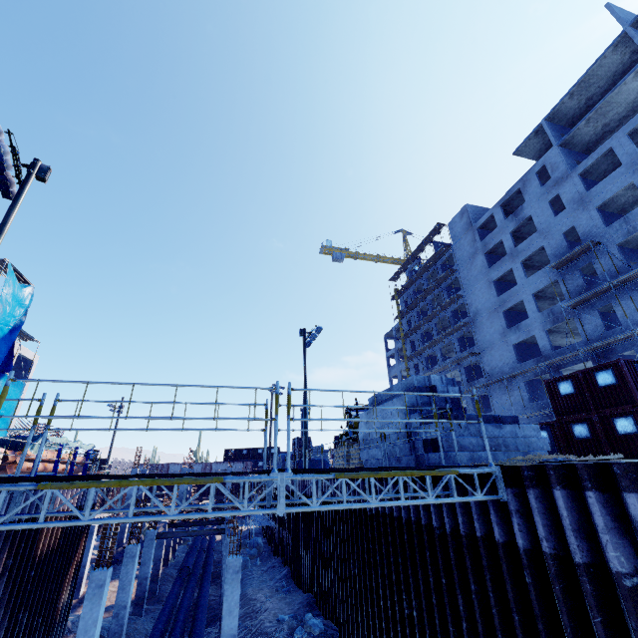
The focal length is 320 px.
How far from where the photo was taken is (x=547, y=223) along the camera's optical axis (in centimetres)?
3153

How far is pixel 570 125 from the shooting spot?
3366cm

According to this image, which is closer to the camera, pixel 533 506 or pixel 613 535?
pixel 613 535

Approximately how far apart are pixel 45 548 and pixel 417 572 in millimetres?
14989

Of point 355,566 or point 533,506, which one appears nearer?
point 533,506

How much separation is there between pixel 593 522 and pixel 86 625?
53.5ft

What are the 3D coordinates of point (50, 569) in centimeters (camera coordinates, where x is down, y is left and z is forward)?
(1093, 1171, 1391)

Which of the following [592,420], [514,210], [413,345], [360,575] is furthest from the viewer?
[413,345]

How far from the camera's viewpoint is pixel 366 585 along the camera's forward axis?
35.3ft

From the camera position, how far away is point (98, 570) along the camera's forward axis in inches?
481

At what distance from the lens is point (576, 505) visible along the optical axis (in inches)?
183

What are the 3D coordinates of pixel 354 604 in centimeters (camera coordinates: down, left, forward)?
(1017, -126, 1136)

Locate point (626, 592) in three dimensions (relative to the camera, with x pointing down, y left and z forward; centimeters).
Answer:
(336, -378, 392)

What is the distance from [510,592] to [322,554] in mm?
12516

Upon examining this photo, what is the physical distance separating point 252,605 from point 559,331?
35.1 meters

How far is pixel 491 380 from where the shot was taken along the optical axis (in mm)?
35594

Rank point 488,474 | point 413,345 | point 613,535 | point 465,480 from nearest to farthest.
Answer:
point 613,535, point 488,474, point 465,480, point 413,345

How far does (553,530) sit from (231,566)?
13.1 meters

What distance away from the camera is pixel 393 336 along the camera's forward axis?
2539 inches

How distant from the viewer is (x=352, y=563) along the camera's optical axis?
11859 mm

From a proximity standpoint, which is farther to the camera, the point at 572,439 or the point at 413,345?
the point at 413,345

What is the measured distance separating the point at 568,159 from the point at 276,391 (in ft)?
129

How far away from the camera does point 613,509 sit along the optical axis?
4211 millimetres
